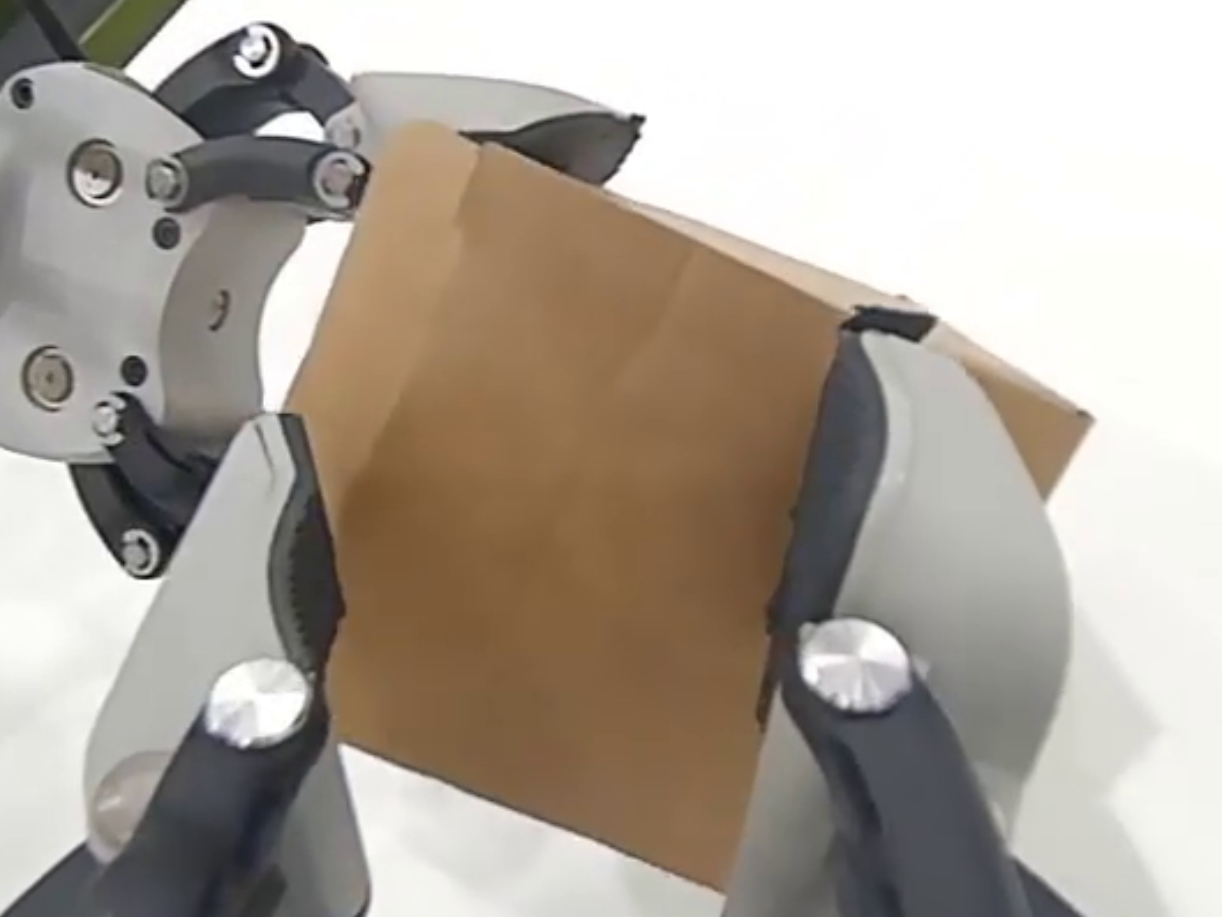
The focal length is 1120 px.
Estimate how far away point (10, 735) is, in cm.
37.9
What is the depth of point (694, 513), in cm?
13.4
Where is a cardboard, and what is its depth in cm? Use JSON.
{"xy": [555, 396], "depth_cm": 13.2}
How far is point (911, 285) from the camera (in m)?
0.279
